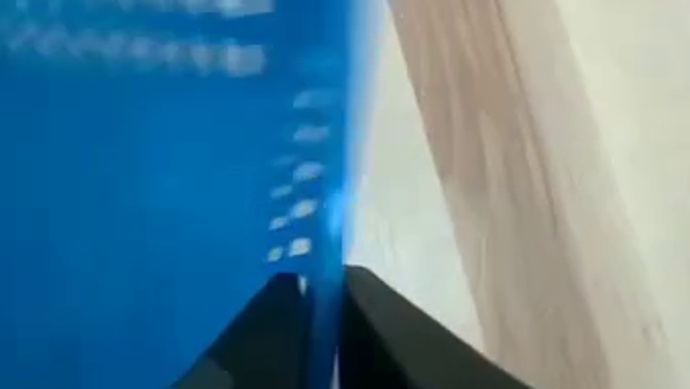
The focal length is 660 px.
lens-to-point (39, 212) distance	14 centimeters.
spatial distance the blue basket located at (3, 184) to point (153, 271)	4 centimeters.
the blue basket located at (3, 184) observed depth	14 centimeters.
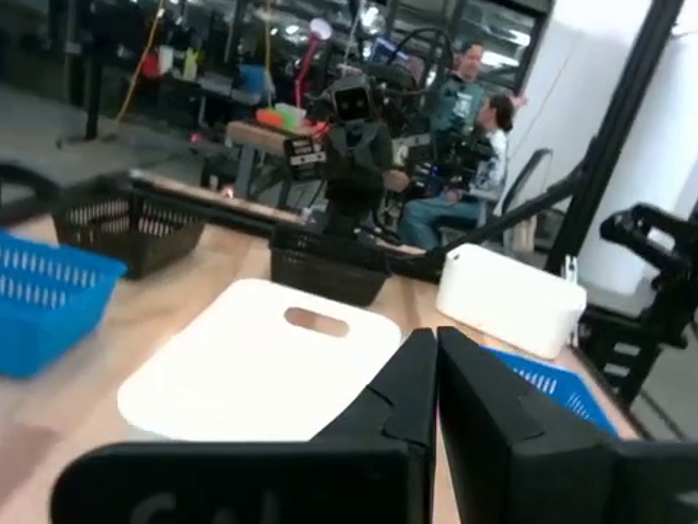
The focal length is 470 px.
lens-to-point (320, 171) distance	61 centimeters.
spatial distance point (80, 149) to point (64, 24)	99 centimeters.
point (47, 306) observed depth	42 centimeters.
